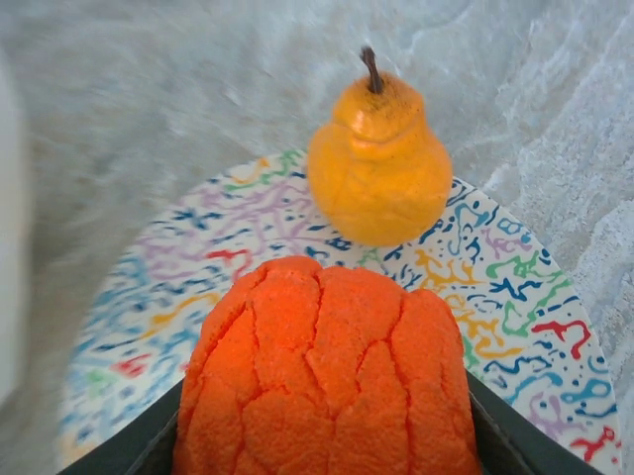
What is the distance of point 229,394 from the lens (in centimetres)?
6.7

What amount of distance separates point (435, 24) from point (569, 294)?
0.201m

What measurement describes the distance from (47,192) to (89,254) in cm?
5.2

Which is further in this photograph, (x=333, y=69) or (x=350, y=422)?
(x=333, y=69)

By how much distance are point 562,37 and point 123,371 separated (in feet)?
1.122

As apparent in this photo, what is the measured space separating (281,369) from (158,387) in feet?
0.480

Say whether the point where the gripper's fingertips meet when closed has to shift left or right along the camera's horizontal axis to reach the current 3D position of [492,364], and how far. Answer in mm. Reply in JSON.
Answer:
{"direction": "right", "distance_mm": 82}

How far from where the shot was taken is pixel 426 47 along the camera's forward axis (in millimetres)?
264

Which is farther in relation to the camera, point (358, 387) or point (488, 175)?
point (488, 175)

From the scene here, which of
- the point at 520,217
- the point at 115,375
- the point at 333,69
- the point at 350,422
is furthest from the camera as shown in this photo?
the point at 333,69

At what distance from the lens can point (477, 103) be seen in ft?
0.811

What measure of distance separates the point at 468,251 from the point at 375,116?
0.340ft

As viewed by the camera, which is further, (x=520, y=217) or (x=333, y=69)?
(x=333, y=69)

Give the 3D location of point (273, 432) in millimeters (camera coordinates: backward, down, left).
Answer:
(-63, 32, 8)

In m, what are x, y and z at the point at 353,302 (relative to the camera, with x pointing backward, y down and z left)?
(-0.077, 0.013, -0.006)

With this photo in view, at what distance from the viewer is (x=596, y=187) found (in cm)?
22.5

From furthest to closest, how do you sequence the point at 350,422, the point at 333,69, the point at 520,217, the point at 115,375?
the point at 333,69
the point at 520,217
the point at 115,375
the point at 350,422

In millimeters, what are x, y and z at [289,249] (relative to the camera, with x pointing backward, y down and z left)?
(-209, 6, 17)

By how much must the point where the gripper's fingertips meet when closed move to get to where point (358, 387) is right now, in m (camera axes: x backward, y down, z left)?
(0.028, -0.009, -0.004)

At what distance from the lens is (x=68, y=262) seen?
215 millimetres

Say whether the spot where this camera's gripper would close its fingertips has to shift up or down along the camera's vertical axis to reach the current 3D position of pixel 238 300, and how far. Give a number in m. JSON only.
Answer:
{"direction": "up", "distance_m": 0.022}

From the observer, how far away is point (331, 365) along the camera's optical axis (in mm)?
69

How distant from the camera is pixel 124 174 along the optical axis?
233mm

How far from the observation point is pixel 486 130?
24.0 cm

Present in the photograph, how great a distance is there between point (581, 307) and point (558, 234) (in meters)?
0.046

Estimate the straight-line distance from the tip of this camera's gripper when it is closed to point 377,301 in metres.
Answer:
0.029

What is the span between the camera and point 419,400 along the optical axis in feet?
0.221
